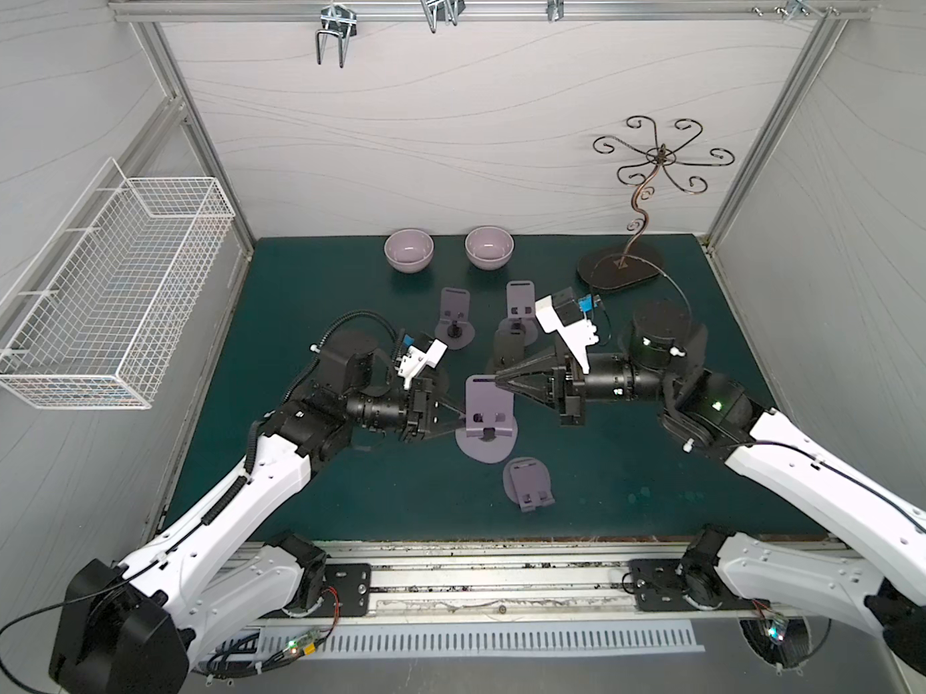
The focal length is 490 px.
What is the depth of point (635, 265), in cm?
116.0
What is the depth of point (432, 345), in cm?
70.6
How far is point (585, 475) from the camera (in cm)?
86.6
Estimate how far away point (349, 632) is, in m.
0.718
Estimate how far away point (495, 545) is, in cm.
81.6
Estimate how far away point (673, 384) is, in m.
0.506
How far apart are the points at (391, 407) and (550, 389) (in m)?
0.210
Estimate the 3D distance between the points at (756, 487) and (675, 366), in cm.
14.6
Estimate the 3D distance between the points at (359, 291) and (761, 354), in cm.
96.2
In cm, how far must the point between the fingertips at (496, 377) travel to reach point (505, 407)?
4.2
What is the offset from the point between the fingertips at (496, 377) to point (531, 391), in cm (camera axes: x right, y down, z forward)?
4.1, 1.5, -0.9
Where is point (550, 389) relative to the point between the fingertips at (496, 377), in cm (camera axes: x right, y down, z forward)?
6.3, 1.1, -1.7
